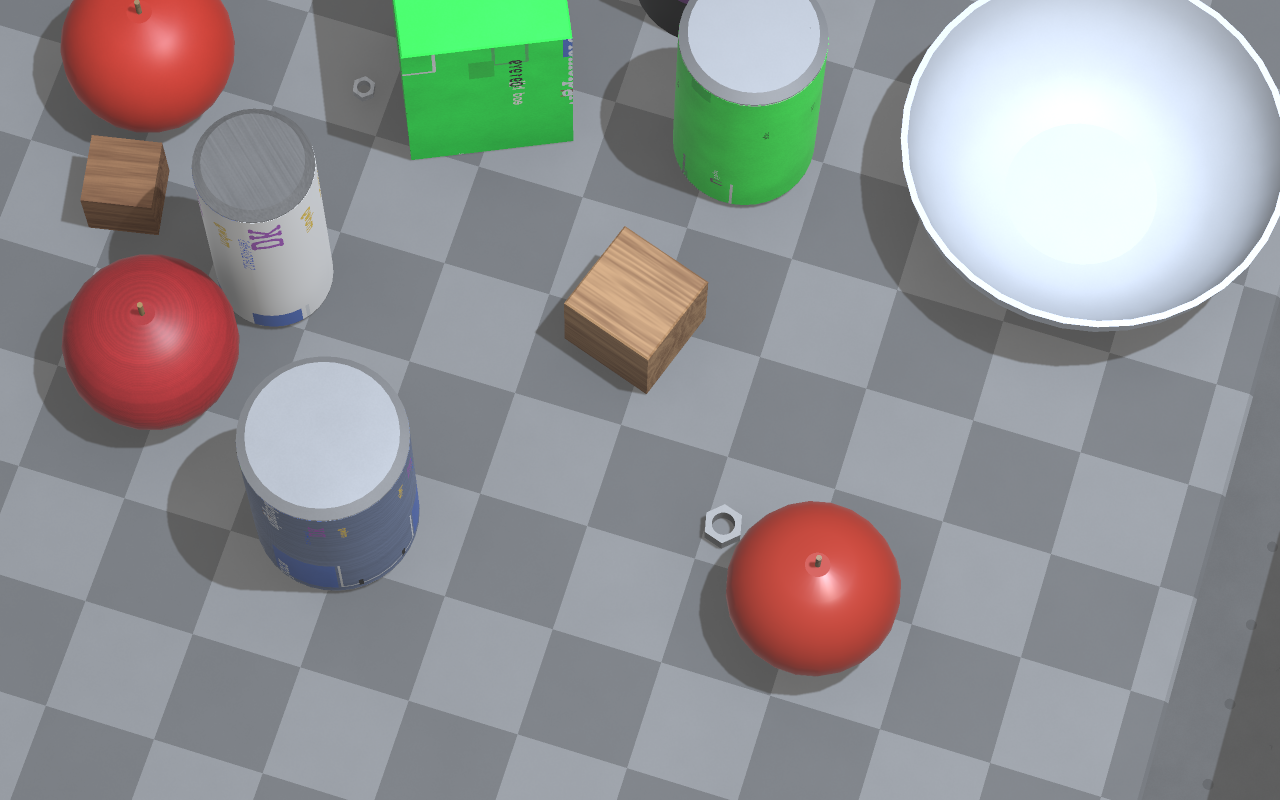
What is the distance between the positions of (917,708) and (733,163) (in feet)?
0.849

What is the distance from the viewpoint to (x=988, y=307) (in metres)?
1.788

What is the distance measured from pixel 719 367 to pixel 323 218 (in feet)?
0.646

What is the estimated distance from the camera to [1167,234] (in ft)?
5.889

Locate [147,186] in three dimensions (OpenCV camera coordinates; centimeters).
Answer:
(-22.4, -9.7, 176.7)

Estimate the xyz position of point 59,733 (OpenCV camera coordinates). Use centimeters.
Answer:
(-25.6, 14.7, 171.4)

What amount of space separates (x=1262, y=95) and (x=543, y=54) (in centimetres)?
33.0

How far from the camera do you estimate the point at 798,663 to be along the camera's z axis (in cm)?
168.3

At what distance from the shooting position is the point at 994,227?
70.66 inches

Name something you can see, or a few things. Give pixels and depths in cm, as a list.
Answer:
- can (748, 95): 169.0 cm

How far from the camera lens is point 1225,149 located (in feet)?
5.879

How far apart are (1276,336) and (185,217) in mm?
959

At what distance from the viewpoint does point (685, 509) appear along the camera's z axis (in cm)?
175.3

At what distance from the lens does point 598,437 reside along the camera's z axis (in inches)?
69.45

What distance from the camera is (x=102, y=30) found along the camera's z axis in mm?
1752
